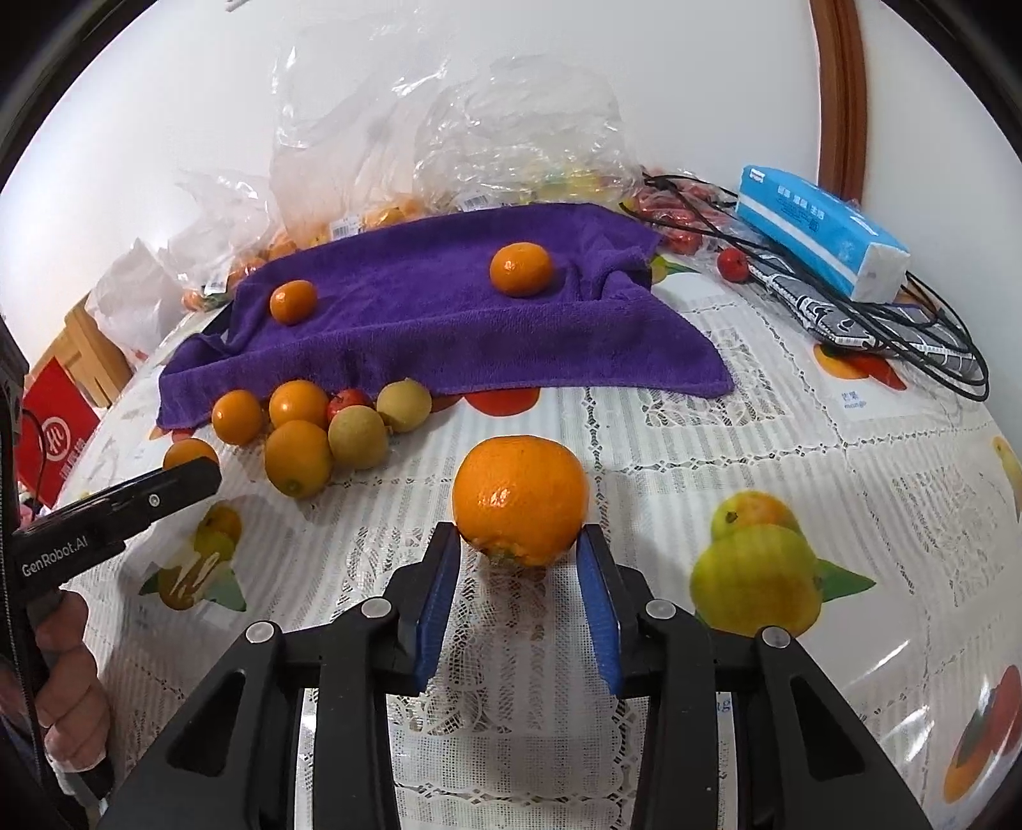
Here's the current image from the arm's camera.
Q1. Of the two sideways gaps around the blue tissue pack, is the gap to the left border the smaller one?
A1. no

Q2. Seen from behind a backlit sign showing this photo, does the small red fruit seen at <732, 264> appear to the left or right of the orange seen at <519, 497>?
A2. left

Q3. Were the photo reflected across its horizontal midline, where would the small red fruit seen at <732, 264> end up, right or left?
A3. right

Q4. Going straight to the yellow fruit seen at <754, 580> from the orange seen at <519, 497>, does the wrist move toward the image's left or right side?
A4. right

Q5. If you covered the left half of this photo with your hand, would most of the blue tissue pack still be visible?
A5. yes

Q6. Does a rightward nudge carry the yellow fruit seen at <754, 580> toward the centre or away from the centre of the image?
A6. away from the centre

